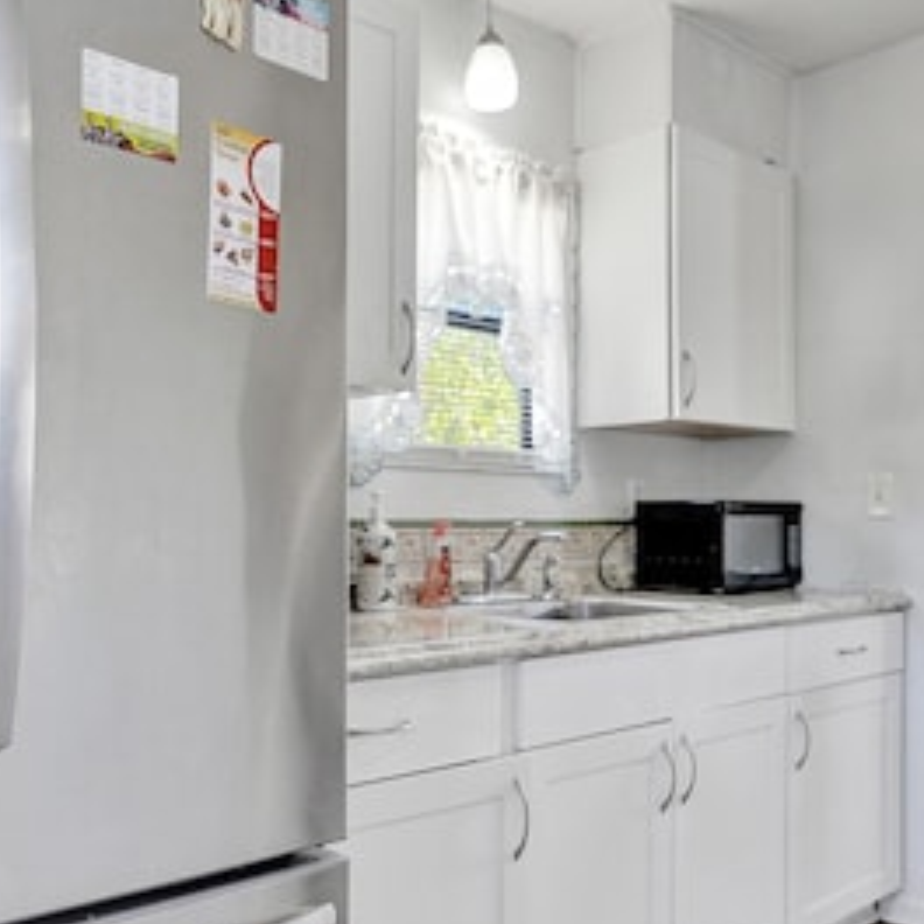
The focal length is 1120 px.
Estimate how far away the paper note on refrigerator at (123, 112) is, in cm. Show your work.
Edge pixels: (83, 49), (174, 161)
True size ≈ 14.1 cm
Size in the image = √((174 - 83)² + (161 - 49)²) = 144 px
Depth = focal length × true size / size in the image = 1120 × 14.1 / 144 = 109.7 cm
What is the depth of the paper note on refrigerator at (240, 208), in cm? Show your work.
Edge pixels: (248, 130), (242, 308)
True size ≈ 19.0 cm
Size in the image = √((248 - 242)² + (308 - 130)²) = 178 px
Depth = focal length × true size / size in the image = 1120 × 19.0 / 178 = 119.6 cm
